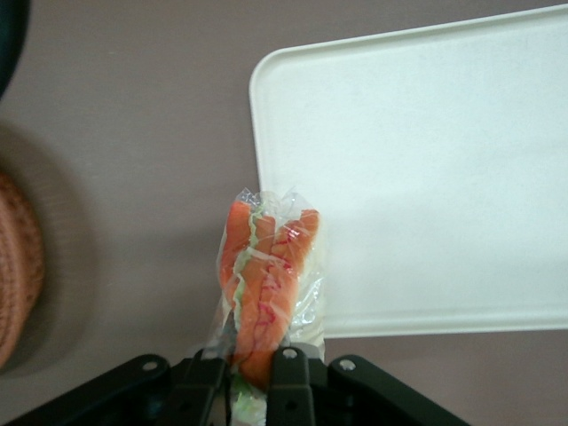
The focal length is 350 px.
how far away is the point at (72,79) from the camera in this shot
(in millimeters)
=> About 336 mm.
how far away is the point at (284,214) from the camera in this shot
(in millimeters)
=> About 192 mm.
how far away is the point at (43,56) from the camera in this shot
(in millimeters)
=> About 336 mm.
how far away is the point at (269,115) from the camera in this shot
(in millimeters)
=> About 314 mm.
how far away is the point at (357,388) from the camera in this shot
(in millimeters)
=> About 99 mm.
how far away is the point at (51,129) from the camera in this shot
(in millimeters)
=> About 347 mm.
